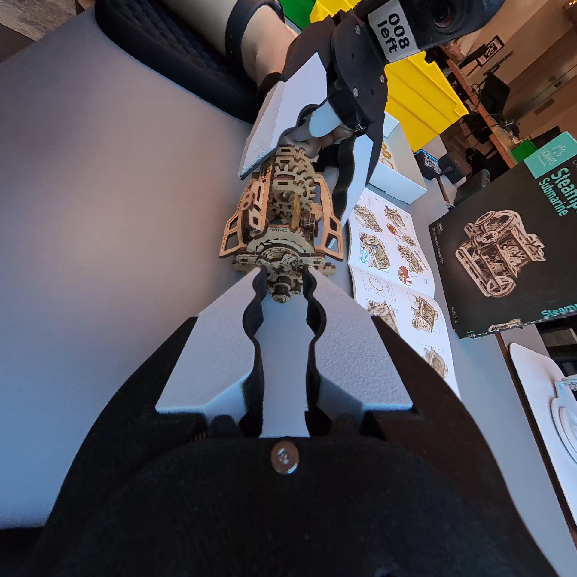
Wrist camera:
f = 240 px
the depth at pixel (x=10, y=317) (metres)? 0.116 metres.
What's the depth to pixel (x=52, y=251) (metres)? 0.136 metres.
Using depth, how far is pixel (x=116, y=196) from pixel (x=414, y=411) (metres)? 0.207 metres.
Pixel (x=393, y=417) is how far from the camera (metres)? 0.061 metres.
Along the viewing direction, how far away is pixel (x=76, y=306) (metres)? 0.131 metres.
How far away from the viewer does pixel (x=528, y=70) sit (metres)? 4.724 metres.
